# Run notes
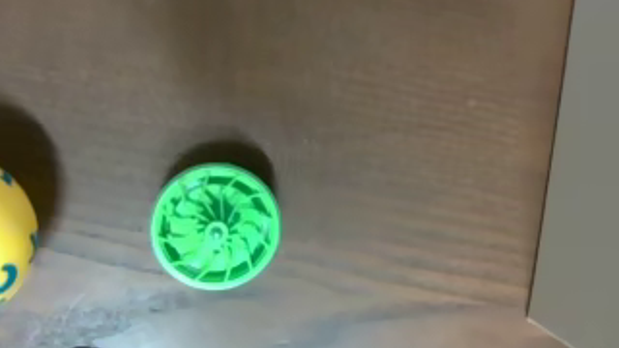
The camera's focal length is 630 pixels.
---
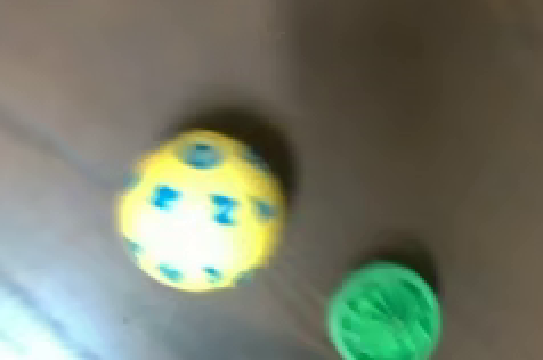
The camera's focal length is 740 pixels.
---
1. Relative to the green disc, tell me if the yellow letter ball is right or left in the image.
left
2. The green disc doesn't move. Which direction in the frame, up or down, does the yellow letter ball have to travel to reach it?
down
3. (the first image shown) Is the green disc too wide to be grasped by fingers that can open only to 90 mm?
no
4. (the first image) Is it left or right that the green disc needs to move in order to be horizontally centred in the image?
right
